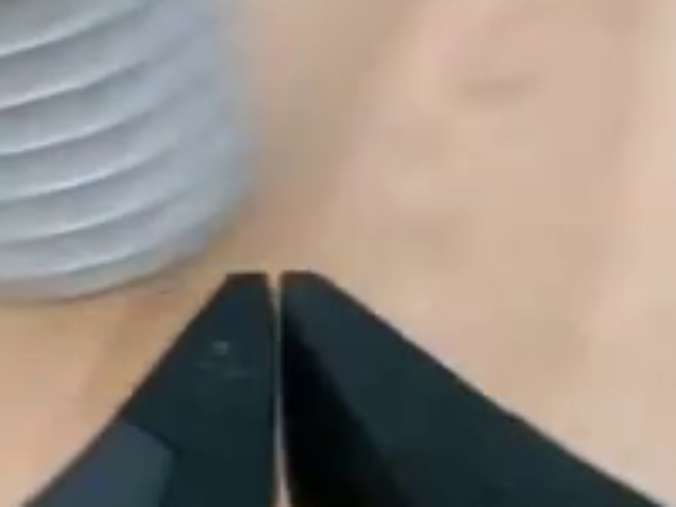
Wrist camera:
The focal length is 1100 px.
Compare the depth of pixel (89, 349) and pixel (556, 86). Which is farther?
pixel (556, 86)

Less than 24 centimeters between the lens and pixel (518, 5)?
no

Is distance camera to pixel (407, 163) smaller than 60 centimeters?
yes

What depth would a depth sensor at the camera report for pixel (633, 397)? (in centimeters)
~32.2 centimeters

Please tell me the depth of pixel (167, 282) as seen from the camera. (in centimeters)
~36.5 centimeters

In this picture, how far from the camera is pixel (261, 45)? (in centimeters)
~45.1 centimeters

